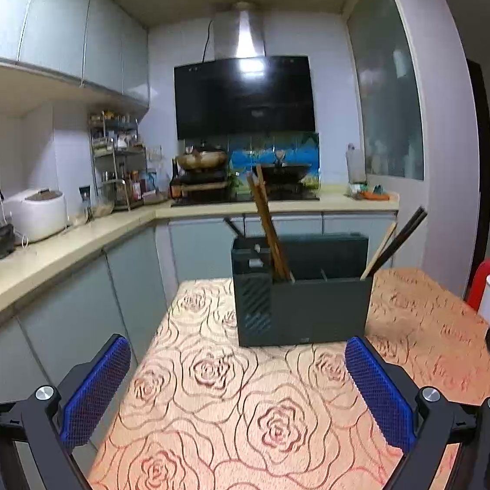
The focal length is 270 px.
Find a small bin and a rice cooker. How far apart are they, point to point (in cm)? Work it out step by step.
Small bin: pixel (324, 305), depth ≈ 38.0 cm
Rice cooker: pixel (36, 213), depth ≈ 82.2 cm
Offset across the image ≈ 94.1 cm
Depth offset = 82.2 - 38.0 = 44.2 cm
Total distance = √(offset across the image² + depth offset²) = √(94.1² + 44.2²) = 104.0 cm
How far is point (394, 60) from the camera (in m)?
0.816
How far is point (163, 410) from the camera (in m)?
0.299
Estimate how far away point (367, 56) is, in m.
1.086
